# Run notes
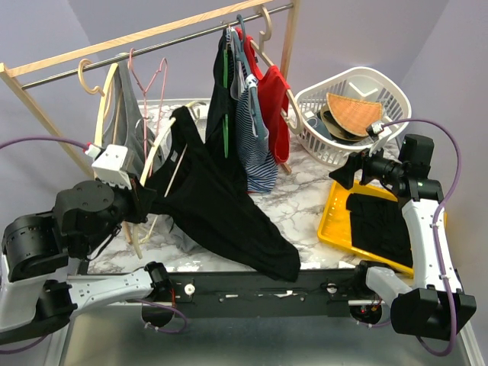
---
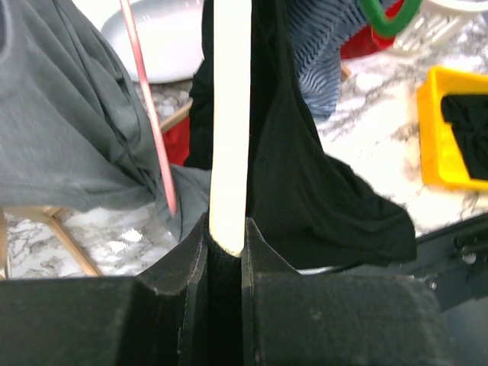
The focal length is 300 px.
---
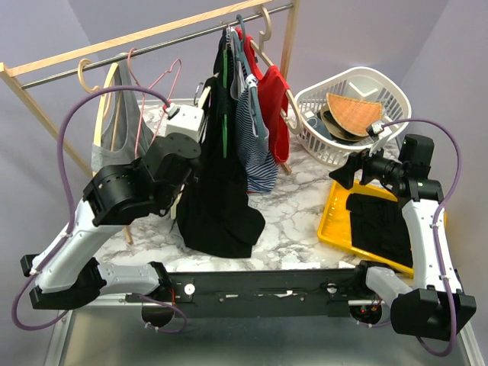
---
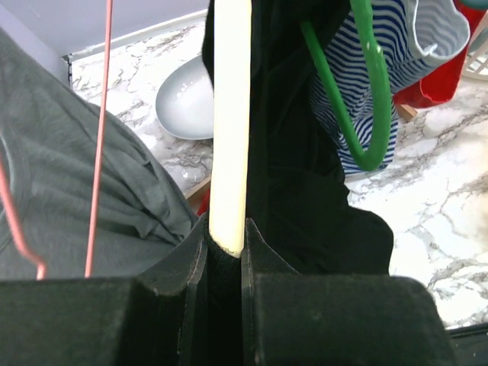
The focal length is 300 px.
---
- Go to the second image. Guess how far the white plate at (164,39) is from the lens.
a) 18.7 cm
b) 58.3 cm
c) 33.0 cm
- b
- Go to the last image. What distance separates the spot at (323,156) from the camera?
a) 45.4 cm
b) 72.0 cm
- a
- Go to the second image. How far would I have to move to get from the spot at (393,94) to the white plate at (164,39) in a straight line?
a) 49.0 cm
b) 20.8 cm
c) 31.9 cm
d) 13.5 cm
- a
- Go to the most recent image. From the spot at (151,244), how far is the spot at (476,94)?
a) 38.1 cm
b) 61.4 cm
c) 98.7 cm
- b
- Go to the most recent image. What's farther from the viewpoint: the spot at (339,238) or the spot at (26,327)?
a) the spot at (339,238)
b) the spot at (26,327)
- a
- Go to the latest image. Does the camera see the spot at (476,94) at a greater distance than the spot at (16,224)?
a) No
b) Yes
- b
